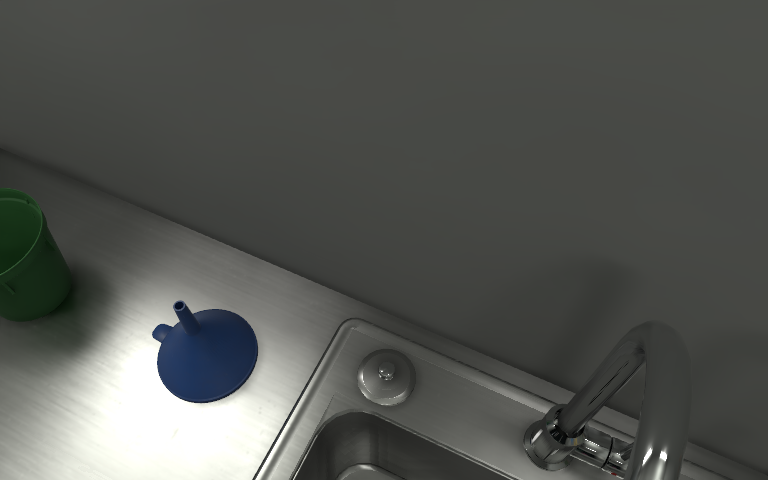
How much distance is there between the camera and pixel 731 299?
1.454 feet

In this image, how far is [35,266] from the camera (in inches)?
25.53

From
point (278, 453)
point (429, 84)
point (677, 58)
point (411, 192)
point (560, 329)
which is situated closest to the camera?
point (677, 58)

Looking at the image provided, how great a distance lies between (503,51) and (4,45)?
559 millimetres

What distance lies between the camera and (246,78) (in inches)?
19.45

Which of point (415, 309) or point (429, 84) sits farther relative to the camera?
point (415, 309)

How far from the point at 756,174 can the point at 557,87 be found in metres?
0.129

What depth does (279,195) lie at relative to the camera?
620 mm

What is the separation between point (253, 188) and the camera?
633 millimetres

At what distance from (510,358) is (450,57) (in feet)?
1.314

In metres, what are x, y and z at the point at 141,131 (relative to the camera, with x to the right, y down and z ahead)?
(-0.267, -0.119, 0.645)

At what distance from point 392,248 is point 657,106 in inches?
12.23

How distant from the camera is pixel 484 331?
653mm

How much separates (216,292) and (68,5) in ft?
1.163

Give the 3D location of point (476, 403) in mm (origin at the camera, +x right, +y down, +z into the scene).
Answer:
(104, 183, 657)

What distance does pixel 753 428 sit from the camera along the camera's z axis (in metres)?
0.566

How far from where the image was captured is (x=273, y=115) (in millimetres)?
517

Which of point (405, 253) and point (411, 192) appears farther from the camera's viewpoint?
point (405, 253)

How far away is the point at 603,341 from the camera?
564mm

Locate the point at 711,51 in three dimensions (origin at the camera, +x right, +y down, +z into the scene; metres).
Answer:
(0.172, -0.099, 0.308)

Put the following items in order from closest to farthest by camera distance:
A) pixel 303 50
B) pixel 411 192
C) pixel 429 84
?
1. pixel 429 84
2. pixel 303 50
3. pixel 411 192

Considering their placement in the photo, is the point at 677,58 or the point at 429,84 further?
the point at 429,84

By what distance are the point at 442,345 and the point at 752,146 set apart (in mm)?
426
